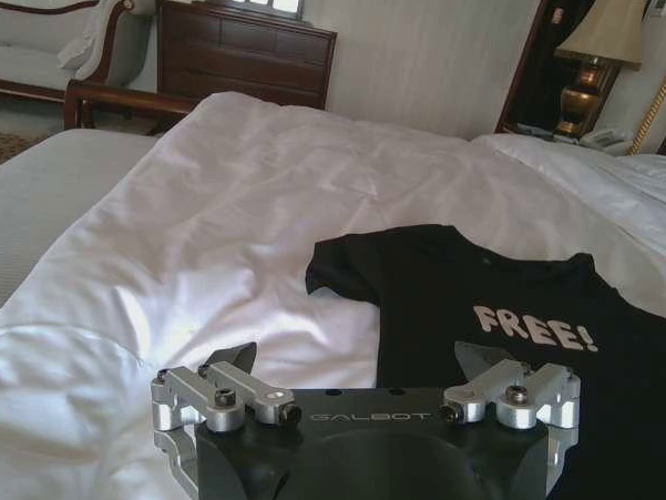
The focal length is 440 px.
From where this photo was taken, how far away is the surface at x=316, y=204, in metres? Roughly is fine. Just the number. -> 0.82
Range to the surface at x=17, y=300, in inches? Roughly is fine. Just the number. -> 16
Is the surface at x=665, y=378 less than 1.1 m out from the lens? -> yes
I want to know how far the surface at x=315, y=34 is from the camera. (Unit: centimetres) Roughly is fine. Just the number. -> 291
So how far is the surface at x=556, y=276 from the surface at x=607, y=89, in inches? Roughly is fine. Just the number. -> 96
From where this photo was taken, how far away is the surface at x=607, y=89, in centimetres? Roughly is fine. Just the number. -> 255
